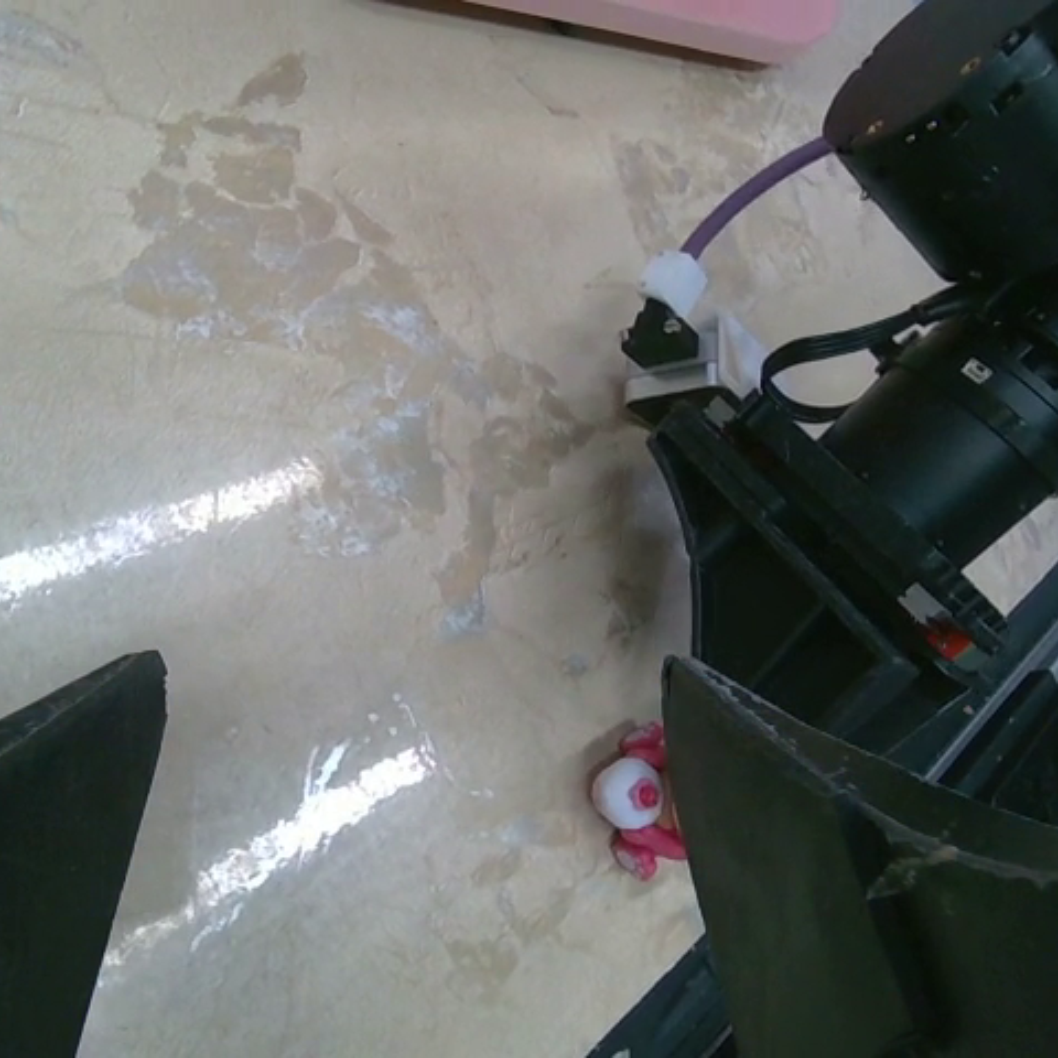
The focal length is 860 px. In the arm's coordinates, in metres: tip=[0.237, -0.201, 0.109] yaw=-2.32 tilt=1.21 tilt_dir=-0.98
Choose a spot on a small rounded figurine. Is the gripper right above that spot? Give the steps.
Small rounded figurine: pixel (631, 794)
Where the gripper would land: (231, 723)
Gap right in the image ≈ 0.123 m
Gap up in the image ≈ -0.018 m
Image right, in the arm's axes = (cos(yaw), sin(yaw)) = (cos(-2.32), sin(-2.32)) = (-0.681, -0.732)
Image up, in the arm's axes = (-sin(yaw), cos(yaw)) = (0.732, -0.681)
Move = gap right × image right + gap up × image up = 0.123 × (-0.681, -0.732) + (-0.018) × (0.732, -0.681) = (-0.097, -0.078) m
Target = tip + move = (0.237, -0.201) + (-0.097, -0.078) = (0.140, -0.279) m
Length of the move = √((-0.097)² + (-0.078)²) = 0.124 m
Lined up (within 0.02 m)? 0.124 ≥ 0.02, so no
